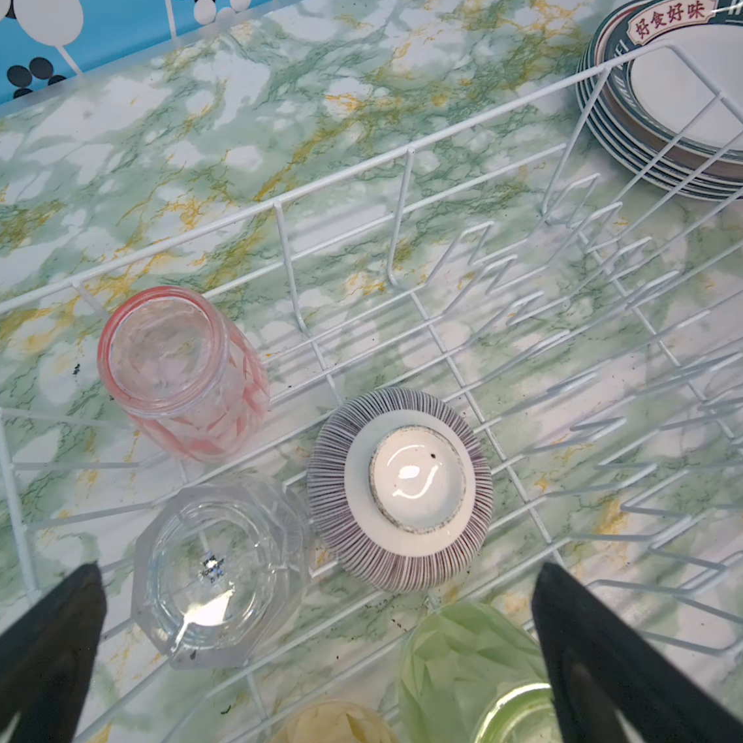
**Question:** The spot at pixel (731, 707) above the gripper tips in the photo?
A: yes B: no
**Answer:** B

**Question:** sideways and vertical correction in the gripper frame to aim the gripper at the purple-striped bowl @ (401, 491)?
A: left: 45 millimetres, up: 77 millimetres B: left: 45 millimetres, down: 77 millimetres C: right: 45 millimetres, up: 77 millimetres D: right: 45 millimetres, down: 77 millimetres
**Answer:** D

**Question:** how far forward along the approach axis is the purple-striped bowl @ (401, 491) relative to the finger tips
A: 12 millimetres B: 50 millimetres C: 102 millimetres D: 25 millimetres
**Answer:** C

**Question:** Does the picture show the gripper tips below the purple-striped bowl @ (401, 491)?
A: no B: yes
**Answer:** B

